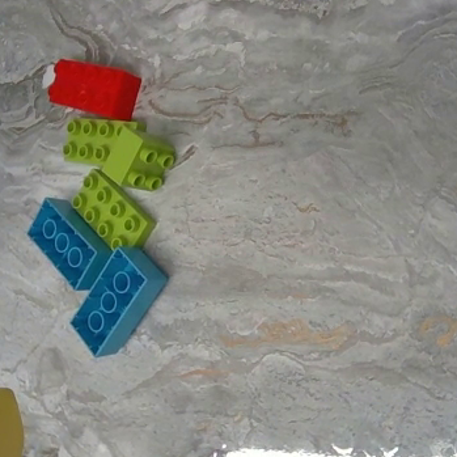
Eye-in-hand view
Along where the gripper points, the separation between its tips and the blue brick near (128,284) is 18.9 cm.
Counting only the direction the gripper points, the lime brick near (106,207) is ahead of the jaw tips by 23.8 cm.
In the left-right direction, the lime brick near (106,207) is displaced from the claw by 8.7 cm left.
The lateral shift required before the jaws line up with the blue brick near (128,284) is 6.5 cm left.
